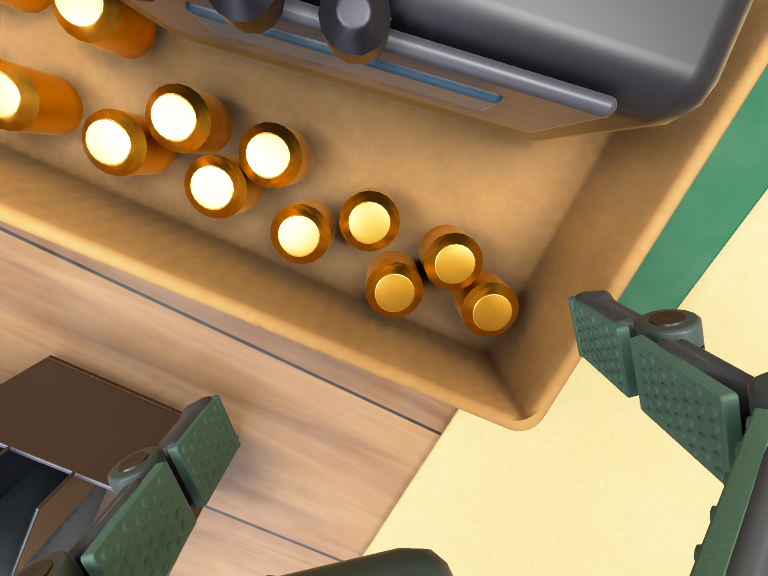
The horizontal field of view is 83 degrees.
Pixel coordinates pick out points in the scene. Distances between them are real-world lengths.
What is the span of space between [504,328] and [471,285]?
0.030 metres

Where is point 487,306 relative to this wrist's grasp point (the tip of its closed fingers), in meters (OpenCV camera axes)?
(0.052, -0.024, 0.067)

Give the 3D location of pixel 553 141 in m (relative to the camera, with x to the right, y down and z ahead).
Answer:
(0.097, -0.084, 0.249)

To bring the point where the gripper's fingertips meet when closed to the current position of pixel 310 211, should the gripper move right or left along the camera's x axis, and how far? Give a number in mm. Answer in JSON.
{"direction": "left", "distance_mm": 43}

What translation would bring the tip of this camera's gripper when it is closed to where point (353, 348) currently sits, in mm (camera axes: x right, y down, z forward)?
(-19, -6, 29)

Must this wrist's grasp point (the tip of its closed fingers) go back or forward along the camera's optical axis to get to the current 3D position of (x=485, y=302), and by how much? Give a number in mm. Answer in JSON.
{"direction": "forward", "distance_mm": 66}

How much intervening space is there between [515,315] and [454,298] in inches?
1.56

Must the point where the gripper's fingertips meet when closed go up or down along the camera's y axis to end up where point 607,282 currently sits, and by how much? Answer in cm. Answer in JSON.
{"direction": "up", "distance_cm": 3.6}

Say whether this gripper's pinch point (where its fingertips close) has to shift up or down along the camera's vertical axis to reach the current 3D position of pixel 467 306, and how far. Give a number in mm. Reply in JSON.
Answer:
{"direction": "up", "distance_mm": 23}

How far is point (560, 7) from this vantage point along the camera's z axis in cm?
11.6

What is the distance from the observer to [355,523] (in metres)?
0.342

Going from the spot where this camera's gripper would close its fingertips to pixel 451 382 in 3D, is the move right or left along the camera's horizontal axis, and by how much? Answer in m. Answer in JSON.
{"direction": "right", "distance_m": 0.028}

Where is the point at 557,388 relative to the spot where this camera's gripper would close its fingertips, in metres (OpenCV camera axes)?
(0.076, 0.013, 0.033)

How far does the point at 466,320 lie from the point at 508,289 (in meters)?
0.029

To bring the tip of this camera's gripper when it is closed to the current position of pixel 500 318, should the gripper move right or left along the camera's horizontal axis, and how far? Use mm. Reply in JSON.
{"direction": "right", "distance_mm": 59}

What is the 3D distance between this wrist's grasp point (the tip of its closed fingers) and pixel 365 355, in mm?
32

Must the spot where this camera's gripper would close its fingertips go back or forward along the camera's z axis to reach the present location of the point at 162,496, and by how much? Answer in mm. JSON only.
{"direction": "back", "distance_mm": 42}

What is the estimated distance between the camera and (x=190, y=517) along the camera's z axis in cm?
13.7

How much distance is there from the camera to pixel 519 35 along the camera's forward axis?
4.68 inches

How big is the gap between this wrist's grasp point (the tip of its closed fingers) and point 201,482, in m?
0.077
